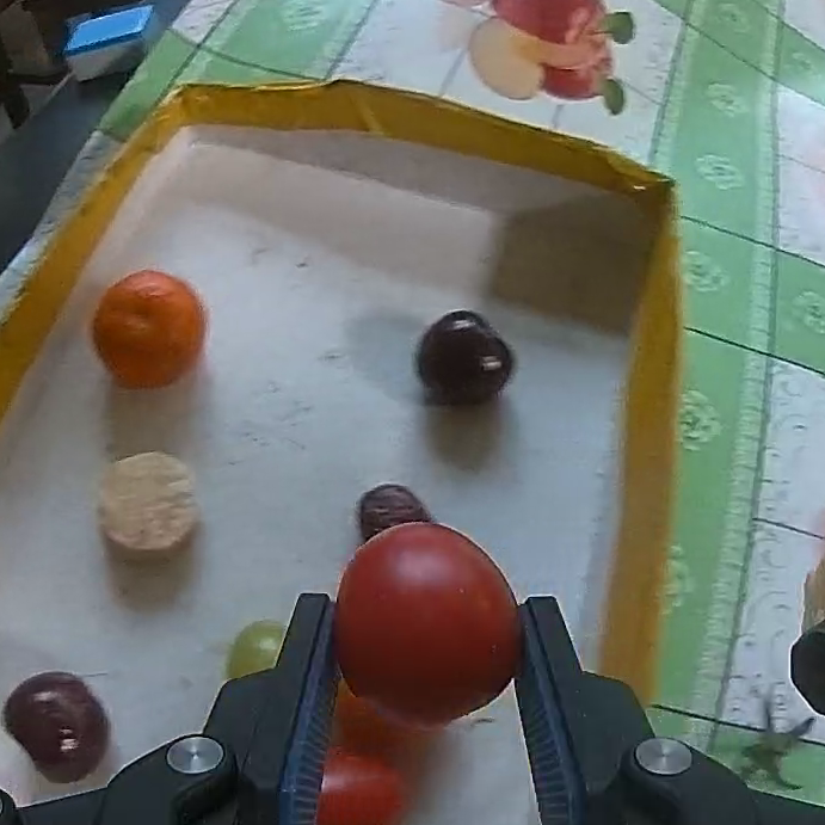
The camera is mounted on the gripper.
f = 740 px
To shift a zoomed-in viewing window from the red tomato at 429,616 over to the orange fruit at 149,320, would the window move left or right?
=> Left.
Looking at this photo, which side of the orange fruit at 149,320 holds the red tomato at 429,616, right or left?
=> Right.
